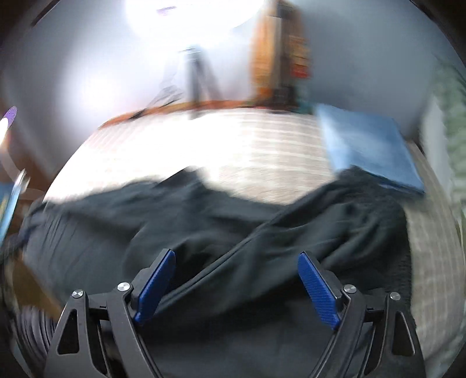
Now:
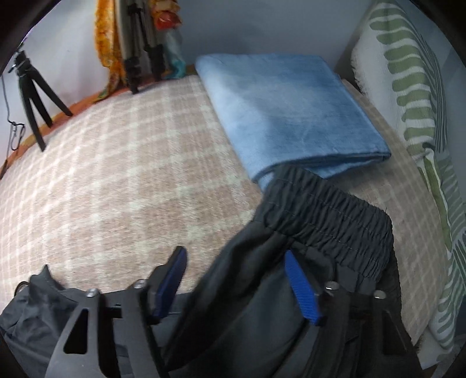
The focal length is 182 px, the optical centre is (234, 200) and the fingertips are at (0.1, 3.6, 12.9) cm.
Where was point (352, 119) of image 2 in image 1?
[402, 164]
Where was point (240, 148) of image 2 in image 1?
[335, 160]
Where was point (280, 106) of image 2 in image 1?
[360, 146]
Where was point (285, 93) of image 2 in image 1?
[364, 140]
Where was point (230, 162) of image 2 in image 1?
[329, 166]
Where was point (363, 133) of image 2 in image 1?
[407, 174]
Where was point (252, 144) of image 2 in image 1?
[340, 160]
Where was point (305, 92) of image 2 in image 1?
[376, 142]
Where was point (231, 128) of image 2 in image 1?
[331, 150]
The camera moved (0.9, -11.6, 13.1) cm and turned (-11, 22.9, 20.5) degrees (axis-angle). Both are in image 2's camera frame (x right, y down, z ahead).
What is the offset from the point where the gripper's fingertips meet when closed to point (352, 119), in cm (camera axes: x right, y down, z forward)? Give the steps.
Match in image 1: (402, 164)
Lens distortion: too large to triangulate
Estimated depth ≈ 20.3 cm
Right of the camera ≈ 17.2 cm
Down from the camera ≈ -11.8 cm
From the fingertips = (right, down, depth) - fingertips = (17.2, -11.8, 20.3) - (0.1, 3.6, 12.9) = (17.1, -15.4, 7.4) cm
If I closed now, would that point be between the fingertips? no
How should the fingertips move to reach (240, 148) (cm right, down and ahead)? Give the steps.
Match in image 1: (335, 160)
Lens distortion: too large to triangulate
Estimated depth ≈ 17.1 cm
Right of the camera ≈ 0.6 cm
Down from the camera ≈ -5.1 cm
From the fingertips = (right, down, depth) - fingertips = (0.6, -5.1, 17.1) - (0.1, 3.6, 12.9) = (0.5, -8.7, 4.2) cm
If I closed now, would that point be between the fingertips? no
